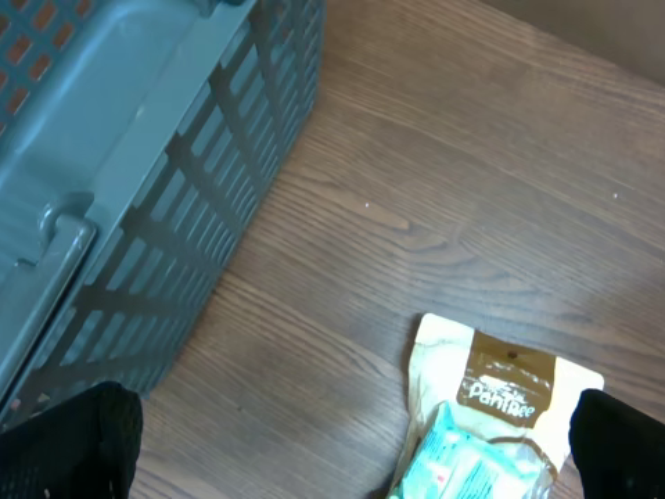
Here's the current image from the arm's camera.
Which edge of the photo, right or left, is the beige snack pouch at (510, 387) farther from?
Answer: left
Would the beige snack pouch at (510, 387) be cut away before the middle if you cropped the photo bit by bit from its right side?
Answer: yes
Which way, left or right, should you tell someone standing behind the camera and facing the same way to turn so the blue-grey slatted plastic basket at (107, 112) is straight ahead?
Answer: left
